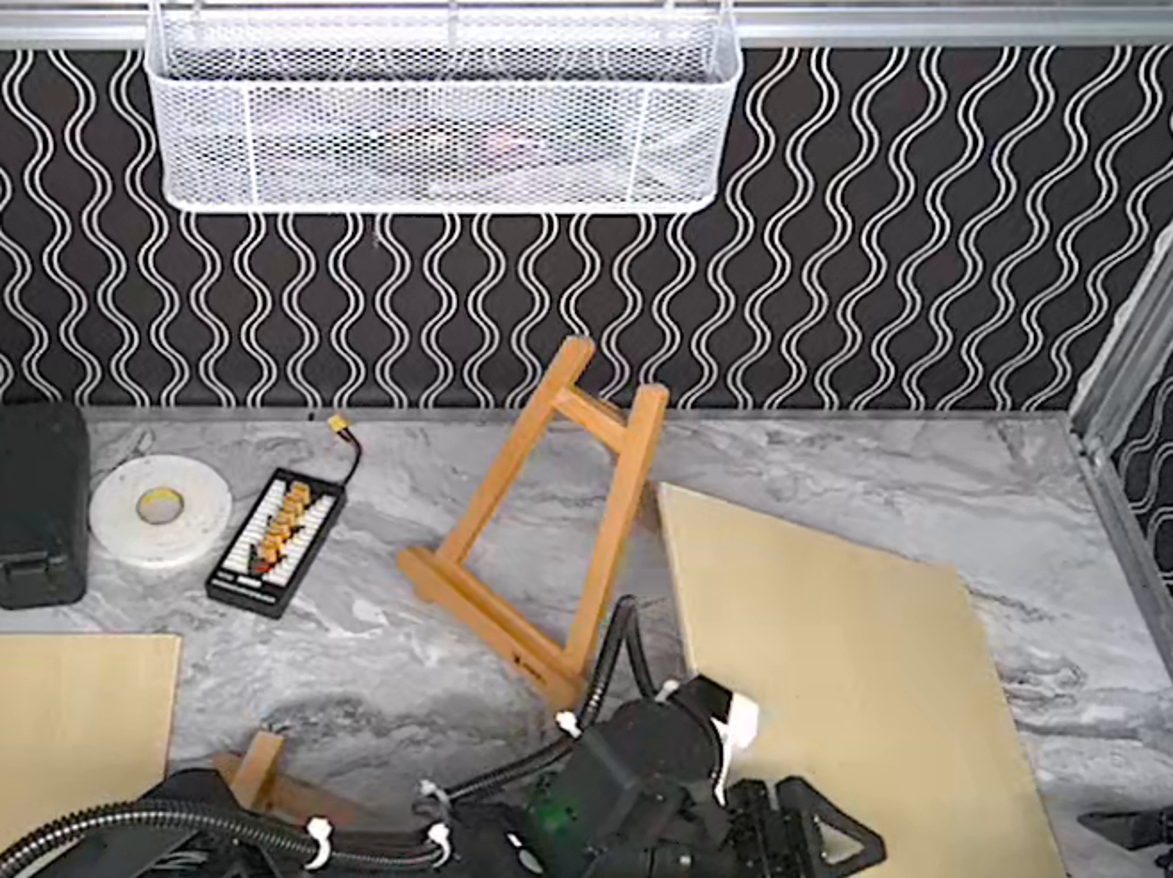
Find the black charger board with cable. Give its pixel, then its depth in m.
(261, 568), 1.101 m
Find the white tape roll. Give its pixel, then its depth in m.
(159, 516), 1.149 m
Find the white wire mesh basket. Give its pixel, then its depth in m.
(386, 86), 0.611 m
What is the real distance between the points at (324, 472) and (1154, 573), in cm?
74.2
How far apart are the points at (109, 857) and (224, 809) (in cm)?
4.9
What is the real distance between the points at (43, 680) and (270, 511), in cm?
23.6
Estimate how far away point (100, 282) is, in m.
1.18
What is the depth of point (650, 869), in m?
0.75
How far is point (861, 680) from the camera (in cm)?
104.5
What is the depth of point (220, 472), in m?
1.18
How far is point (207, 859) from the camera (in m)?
0.56
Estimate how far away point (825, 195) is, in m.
1.10
